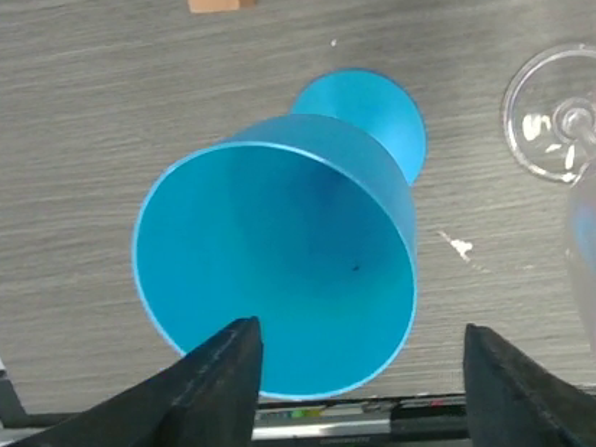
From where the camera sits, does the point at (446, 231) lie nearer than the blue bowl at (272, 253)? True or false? false
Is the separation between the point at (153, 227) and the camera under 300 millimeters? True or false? true
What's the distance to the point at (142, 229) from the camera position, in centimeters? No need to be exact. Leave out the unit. 19
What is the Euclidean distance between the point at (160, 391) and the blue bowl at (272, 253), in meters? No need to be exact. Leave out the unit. 0.15
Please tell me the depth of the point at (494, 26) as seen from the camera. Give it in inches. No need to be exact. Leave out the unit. 12
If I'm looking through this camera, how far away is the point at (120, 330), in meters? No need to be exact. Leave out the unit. 0.42
